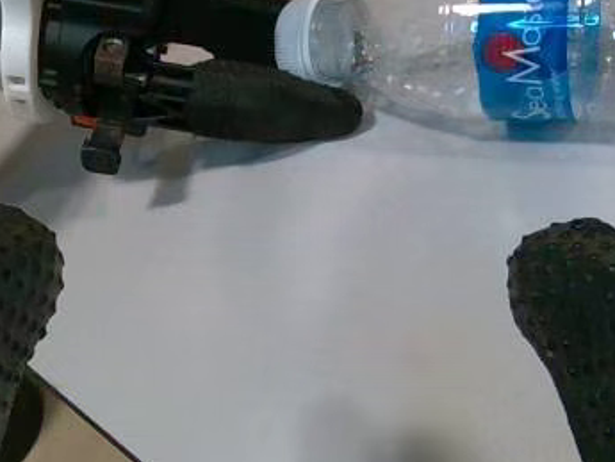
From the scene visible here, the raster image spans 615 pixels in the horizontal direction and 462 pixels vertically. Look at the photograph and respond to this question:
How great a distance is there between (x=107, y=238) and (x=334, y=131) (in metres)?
0.083

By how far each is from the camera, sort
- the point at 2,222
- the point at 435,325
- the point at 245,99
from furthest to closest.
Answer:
the point at 245,99 > the point at 435,325 > the point at 2,222

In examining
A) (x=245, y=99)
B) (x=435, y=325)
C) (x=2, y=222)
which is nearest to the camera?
(x=2, y=222)

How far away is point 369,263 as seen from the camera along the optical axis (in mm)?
194

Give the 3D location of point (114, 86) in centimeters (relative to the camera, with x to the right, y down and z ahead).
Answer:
(-6.0, -4.5, 21.4)

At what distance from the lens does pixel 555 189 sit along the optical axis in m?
0.185

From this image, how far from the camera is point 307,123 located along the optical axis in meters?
0.226

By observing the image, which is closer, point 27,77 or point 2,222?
point 2,222

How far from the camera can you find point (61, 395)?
7.99 inches

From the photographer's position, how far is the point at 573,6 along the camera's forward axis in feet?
0.599

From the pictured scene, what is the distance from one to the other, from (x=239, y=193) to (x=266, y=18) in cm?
6.0

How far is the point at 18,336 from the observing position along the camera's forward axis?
0.271ft

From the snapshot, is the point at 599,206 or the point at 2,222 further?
the point at 599,206

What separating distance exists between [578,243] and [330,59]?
14.7 centimetres

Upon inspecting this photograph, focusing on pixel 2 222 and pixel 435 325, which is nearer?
pixel 2 222

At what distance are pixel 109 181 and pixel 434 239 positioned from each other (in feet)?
0.407

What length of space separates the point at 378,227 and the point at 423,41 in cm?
5.6

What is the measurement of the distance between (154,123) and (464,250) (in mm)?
108

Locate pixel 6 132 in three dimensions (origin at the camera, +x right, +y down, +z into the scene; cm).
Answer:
(-13.6, -4.4, 30.7)

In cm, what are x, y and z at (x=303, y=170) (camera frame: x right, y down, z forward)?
(-0.2, -1.9, 22.3)

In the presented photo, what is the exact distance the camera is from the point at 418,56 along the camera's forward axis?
210 mm

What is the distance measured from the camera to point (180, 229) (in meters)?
0.225

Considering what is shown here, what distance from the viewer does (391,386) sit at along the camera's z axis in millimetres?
170
